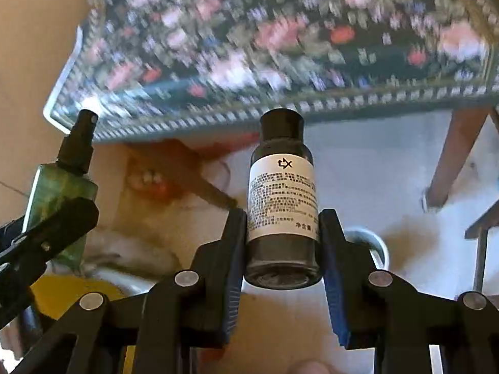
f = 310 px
the depth move for the dark floral cloth seen at (287, 45) to reach the white printed label, relative to the camera, is closer
The white printed label is the target; the vertical direction the dark floral cloth seen at (287, 45) needs to travel in the image is down.
